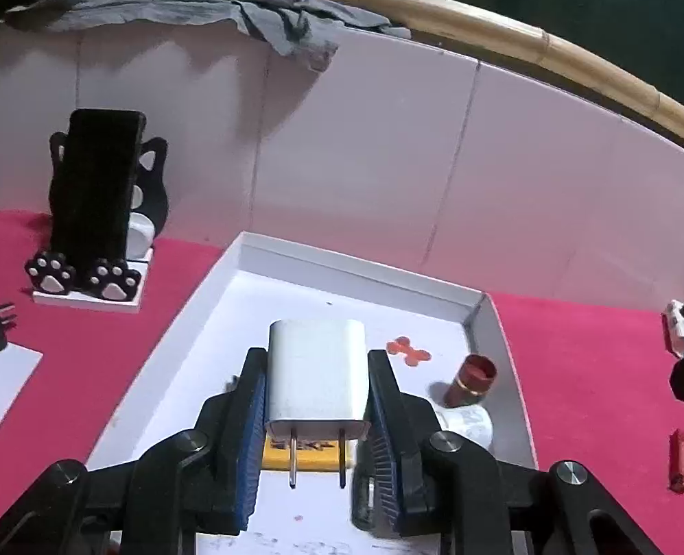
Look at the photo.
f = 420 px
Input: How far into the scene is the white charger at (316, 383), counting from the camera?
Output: Around 9.9 centimetres.
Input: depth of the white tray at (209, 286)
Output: 32.7 centimetres from the camera.
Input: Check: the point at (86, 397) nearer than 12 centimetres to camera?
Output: Nope.
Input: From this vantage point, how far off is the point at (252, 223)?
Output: 42.3 centimetres, roughly.
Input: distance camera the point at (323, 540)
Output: Maybe 20.4 centimetres.
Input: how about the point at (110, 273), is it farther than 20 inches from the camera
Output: Nope.
